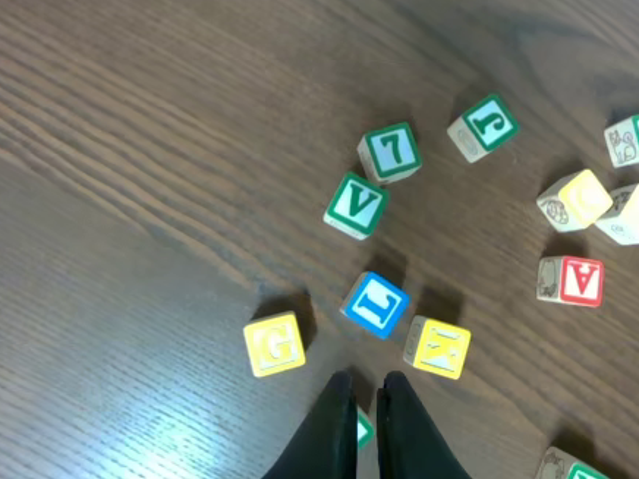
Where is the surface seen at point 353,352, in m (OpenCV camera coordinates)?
(0.023, 0.073, 0.309)

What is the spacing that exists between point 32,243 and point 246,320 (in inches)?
5.40

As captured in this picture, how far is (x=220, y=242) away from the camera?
0.311 metres

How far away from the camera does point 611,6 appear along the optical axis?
0.342 meters

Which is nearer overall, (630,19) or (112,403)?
(112,403)

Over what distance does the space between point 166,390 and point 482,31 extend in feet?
1.066

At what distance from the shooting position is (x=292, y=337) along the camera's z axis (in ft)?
0.916

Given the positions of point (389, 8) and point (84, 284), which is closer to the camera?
point (84, 284)

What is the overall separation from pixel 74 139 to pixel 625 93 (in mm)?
388

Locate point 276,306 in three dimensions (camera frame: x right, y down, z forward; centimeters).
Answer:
(-2.7, 4.3, 30.9)

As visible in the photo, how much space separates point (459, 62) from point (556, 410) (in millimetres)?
253

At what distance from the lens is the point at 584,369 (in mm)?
317

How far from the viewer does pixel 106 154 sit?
12.27 inches

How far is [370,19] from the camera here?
12.98 inches

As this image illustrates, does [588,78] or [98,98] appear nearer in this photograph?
[98,98]

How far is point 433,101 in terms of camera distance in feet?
1.073

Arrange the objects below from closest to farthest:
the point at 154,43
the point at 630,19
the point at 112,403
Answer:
1. the point at 112,403
2. the point at 154,43
3. the point at 630,19

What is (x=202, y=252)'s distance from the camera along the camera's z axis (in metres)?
0.310

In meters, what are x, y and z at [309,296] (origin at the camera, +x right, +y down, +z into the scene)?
(-0.005, 0.037, 0.311)

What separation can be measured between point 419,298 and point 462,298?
30 mm

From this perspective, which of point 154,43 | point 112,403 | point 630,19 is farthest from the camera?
point 630,19

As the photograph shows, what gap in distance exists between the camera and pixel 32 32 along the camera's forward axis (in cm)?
31.6

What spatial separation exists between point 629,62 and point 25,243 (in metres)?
0.438
